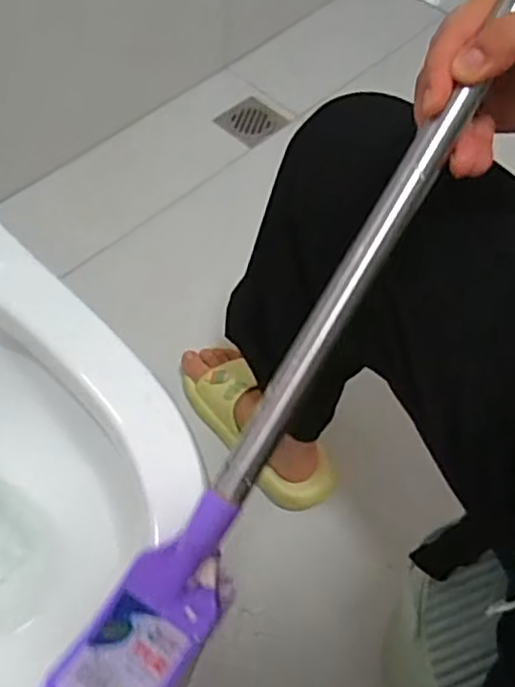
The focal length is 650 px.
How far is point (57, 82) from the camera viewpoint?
1.46m

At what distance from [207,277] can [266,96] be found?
1.610 feet

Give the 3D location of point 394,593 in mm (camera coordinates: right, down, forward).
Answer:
(164, 302, 809)

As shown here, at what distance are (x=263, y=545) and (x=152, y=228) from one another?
52.9 centimetres

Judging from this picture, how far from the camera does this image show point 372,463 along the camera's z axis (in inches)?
32.32

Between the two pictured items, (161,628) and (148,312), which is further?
(148,312)

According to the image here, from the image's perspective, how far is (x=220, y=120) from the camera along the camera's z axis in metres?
1.26

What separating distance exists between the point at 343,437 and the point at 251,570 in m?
0.19

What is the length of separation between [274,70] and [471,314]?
1.02m

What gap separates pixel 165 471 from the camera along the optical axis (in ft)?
1.40

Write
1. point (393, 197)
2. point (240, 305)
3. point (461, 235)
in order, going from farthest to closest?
point (240, 305) > point (461, 235) > point (393, 197)

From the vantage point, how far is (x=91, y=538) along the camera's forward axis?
2.109 ft

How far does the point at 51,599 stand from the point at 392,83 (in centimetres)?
112.1

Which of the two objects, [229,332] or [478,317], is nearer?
[478,317]

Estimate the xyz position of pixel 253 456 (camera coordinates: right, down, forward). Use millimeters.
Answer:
(-3, 55, 321)

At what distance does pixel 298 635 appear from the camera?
0.78m

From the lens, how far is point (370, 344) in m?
0.56

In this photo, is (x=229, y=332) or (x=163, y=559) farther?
(x=229, y=332)

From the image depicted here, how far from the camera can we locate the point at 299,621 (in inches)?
30.88

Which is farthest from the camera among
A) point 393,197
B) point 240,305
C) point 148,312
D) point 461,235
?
point 148,312

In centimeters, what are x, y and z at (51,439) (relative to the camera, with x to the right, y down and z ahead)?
(-20.4, 9.3, 63.8)

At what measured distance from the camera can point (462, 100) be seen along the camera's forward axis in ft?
1.04

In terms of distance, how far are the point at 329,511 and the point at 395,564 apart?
3.97 inches
